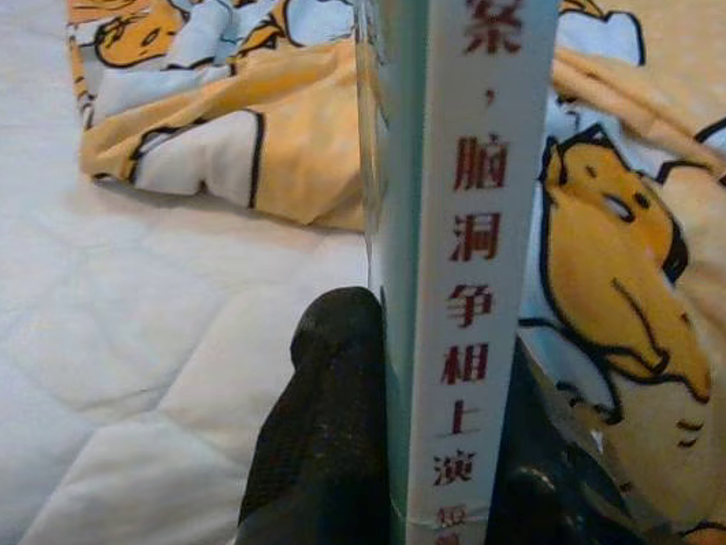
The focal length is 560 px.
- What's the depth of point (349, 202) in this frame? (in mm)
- 371 millimetres
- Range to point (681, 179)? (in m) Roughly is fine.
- 0.37 metres
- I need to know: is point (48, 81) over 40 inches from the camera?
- no
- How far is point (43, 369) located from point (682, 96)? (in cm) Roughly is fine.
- 46 centimetres
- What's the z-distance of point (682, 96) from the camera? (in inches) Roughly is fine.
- 15 inches
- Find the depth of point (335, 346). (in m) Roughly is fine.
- 0.07 metres
